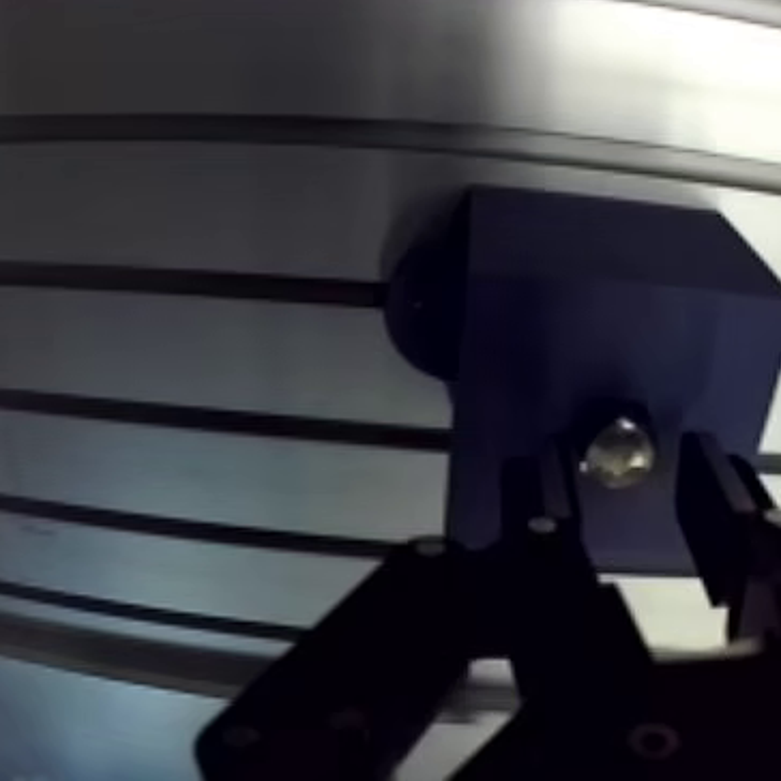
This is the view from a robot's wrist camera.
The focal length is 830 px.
Input: Estimate, in the real 3D scene, the distance from the bolt seen at (619,460) to the dark blue block seen at (627,305). Reply in plain English.
Output: The distance of the bolt seen at (619,460) from the dark blue block seen at (627,305) is about 3.5 centimeters.
Input: How wide should I open the fingers to get around the bolt seen at (619,460)? Reply in plain English.
Output: The real width of the bolt seen at (619,460) is roughly 1.5 centimeters.
Input: At what distance from the camera does the bolt seen at (619,460) appear? Reply in plain English.
Output: From the lens, the bolt seen at (619,460) is about 18.2 centimeters away.
